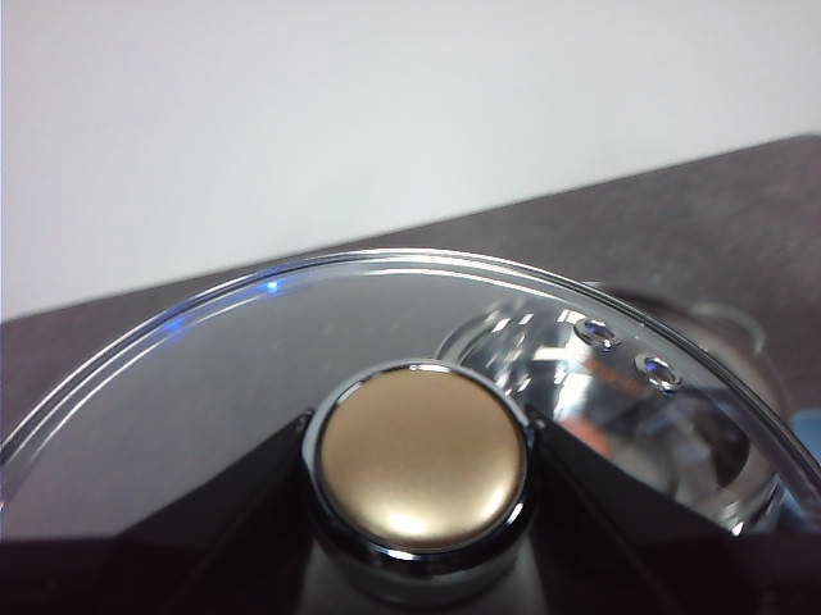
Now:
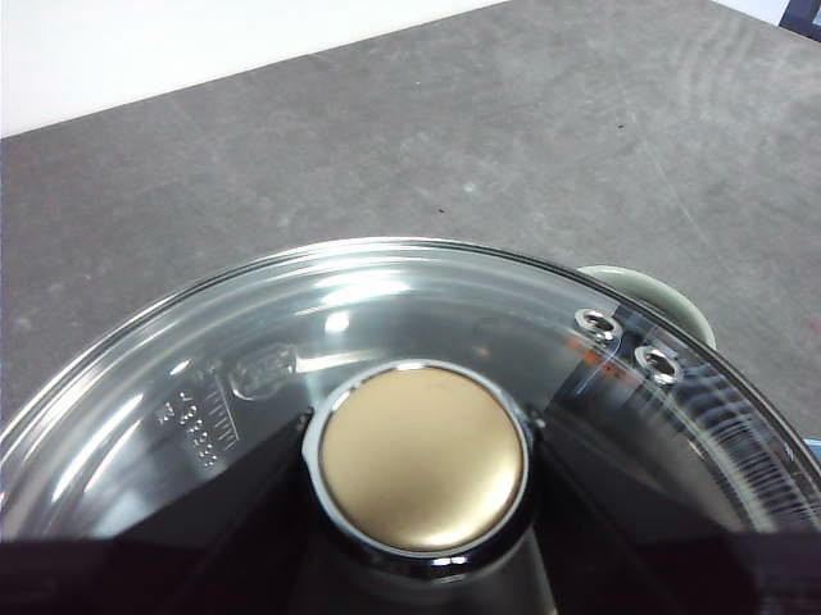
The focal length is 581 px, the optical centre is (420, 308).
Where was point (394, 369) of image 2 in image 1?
moved
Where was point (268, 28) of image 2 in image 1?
[528, 178]
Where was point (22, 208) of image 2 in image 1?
hidden
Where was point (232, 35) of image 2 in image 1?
[506, 182]
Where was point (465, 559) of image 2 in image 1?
moved
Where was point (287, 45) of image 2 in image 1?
[539, 188]
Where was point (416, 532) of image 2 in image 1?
moved
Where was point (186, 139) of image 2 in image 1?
[473, 242]
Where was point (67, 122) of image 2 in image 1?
[406, 229]
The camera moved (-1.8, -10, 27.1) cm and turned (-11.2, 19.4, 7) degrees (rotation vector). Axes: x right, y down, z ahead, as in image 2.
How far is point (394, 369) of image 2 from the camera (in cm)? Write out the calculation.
Same point in image 1: it moved, so can't triangulate
Estimated depth ~ 11.4 cm
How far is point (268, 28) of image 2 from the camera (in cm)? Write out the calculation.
Same point in image 1: (528, 178)
Lens distortion: small
Without the rotation = (528, 178) rotated by (11.2, -19.4, -7) degrees = (304, 50)
Disparity in x = 304 - 268 = 36 px
Pixels from centre = 304 - 420 = -116 px
Depth = (focal length * move right - pixels from centre * move ahead) / disparity = (581 * (-1.8) - (-116) * 27.1) / 36 = (-1045.8 - (-3143.6)) / 36 = 2097.8 / 36 = 58.3 cm
